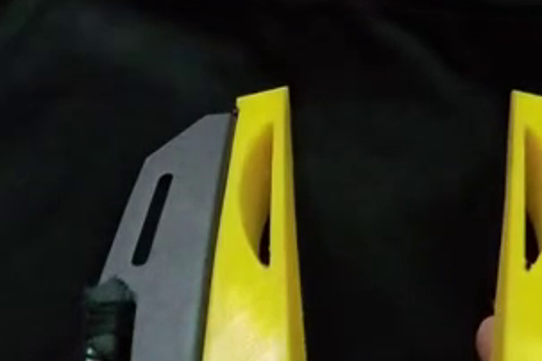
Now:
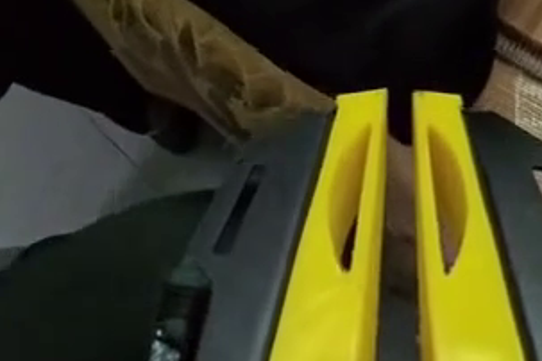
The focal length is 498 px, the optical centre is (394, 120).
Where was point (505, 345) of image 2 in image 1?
moved
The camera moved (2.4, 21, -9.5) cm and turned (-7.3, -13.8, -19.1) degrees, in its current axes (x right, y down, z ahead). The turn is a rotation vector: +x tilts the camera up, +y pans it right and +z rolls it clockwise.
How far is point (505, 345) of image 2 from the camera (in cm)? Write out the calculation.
In image 1: it moved, so can't triangulate
Depth ~ 6.7 cm
